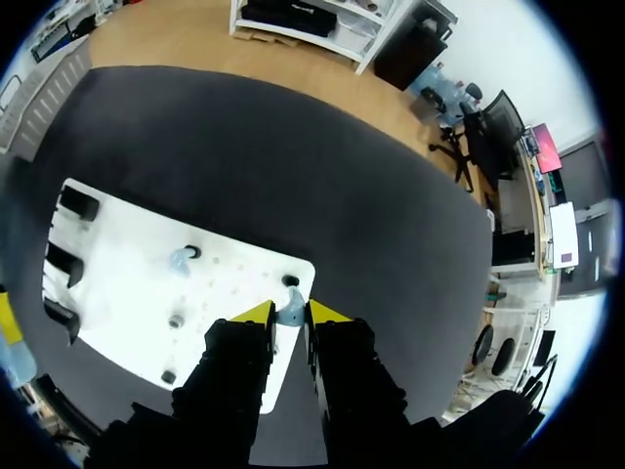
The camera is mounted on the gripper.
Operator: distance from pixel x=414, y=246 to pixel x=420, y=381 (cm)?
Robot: about 19.2 centimeters
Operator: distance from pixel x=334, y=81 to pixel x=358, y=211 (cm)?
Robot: about 143.2 centimeters
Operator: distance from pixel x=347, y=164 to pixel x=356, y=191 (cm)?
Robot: about 3.0 centimeters
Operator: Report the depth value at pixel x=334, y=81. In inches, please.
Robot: about 46.5 inches
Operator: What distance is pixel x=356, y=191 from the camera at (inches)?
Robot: about 7.8 inches
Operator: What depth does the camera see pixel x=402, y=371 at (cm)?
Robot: about 18.1 centimeters
